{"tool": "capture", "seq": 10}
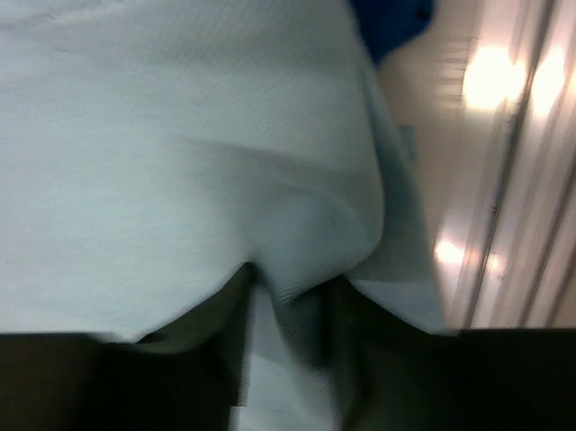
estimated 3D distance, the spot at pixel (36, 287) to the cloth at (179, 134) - 11.9 cm.
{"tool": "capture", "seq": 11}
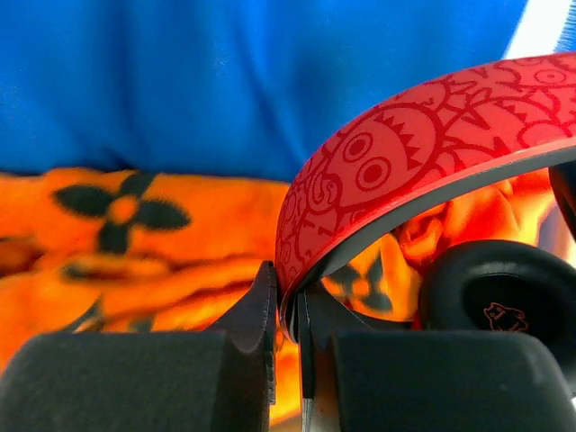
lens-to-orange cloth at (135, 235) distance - 15.4 cm.
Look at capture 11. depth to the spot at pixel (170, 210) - 15.7 cm.
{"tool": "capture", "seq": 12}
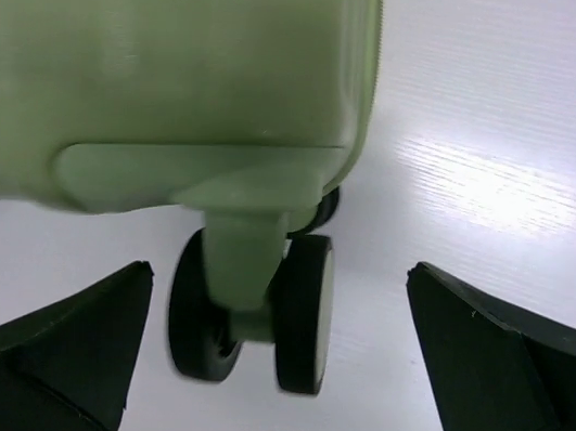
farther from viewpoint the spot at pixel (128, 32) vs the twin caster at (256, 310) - The twin caster at (256, 310).
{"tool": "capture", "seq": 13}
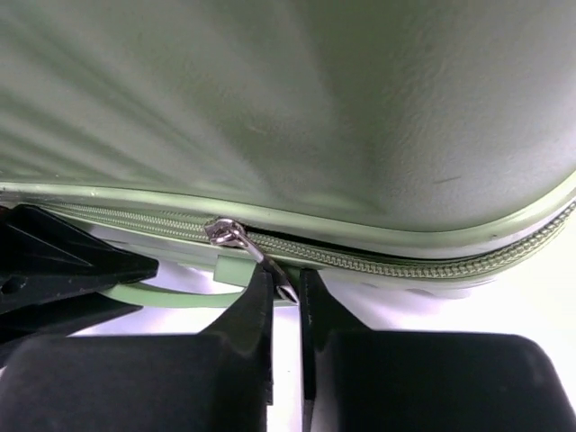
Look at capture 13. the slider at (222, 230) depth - 13.0 cm.
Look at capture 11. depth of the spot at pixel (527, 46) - 18.1 cm.
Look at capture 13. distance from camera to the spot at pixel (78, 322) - 18.5 cm.
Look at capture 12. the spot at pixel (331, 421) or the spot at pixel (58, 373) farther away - The spot at pixel (331, 421).
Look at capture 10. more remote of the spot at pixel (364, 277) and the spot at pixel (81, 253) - The spot at pixel (81, 253).
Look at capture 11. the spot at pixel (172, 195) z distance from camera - 15.9 cm.
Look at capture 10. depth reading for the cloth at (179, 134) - 12.4 cm.
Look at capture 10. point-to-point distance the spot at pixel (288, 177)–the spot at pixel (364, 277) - 4.6 cm.
